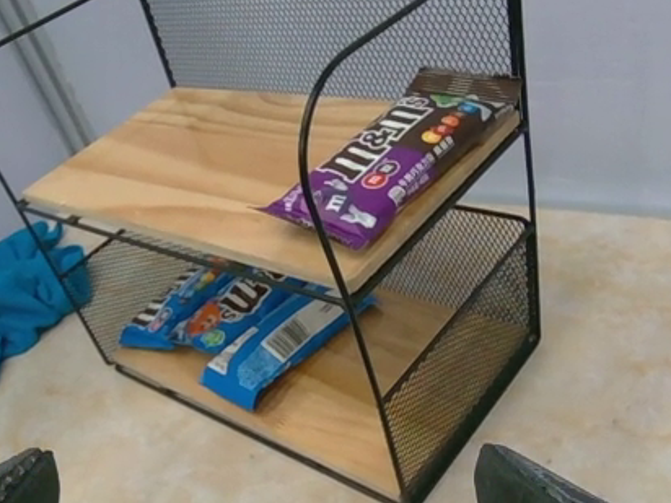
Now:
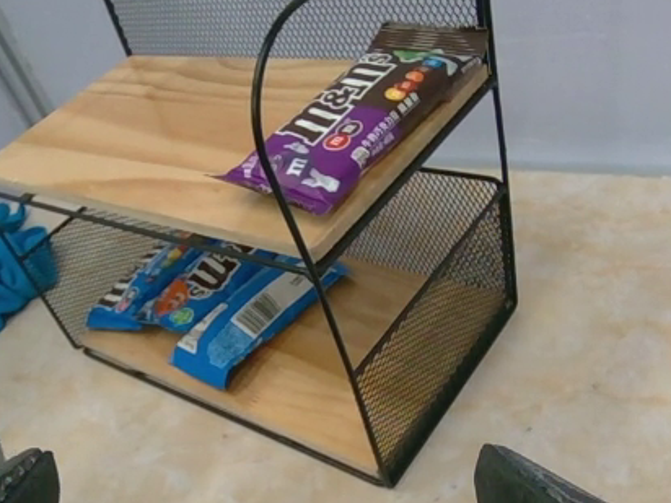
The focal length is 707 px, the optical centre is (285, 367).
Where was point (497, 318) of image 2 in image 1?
[520, 351]
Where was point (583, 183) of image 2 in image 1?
[608, 223]
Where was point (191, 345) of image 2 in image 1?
[221, 366]
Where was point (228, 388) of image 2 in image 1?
[256, 409]
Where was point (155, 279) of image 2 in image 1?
[188, 300]
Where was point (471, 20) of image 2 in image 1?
[505, 69]
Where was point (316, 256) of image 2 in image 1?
[352, 288]
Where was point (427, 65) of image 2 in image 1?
[462, 111]
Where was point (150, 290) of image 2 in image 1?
[183, 311]
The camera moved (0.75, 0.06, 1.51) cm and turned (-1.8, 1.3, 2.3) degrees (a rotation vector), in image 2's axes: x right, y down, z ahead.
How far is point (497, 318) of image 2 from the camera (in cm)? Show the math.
In image 1: (520, 351)
Lens distortion: small
With the camera's turn undone = (520, 351) rotated by (1.8, -1.3, -2.3) degrees = (501, 320)
Parallax in x = 501 - 497 = 4 px, too small to triangulate
Depth ~ 44.7 cm
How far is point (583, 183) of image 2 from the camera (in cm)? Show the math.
In image 1: (608, 223)
Lens distortion: small
With the camera's turn undone = (608, 223) rotated by (1.8, -1.3, -2.3) degrees = (585, 189)
Parallax in y = 189 - 183 = 6 px, too small to triangulate
Depth ~ 52.2 cm
